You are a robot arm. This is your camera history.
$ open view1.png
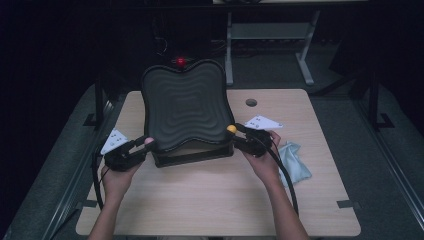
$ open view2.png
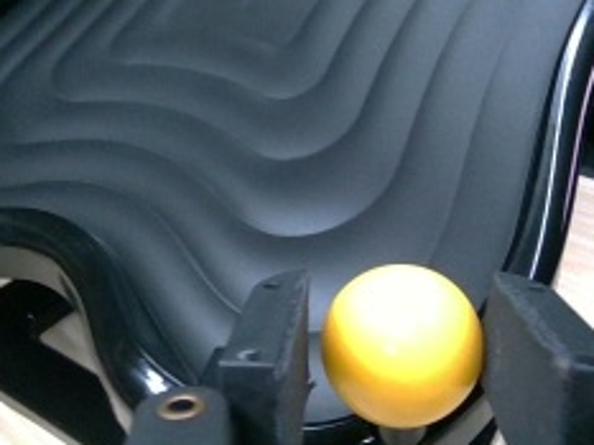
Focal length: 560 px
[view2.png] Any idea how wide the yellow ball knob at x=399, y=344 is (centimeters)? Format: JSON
{"estimate_cm": 2.7}
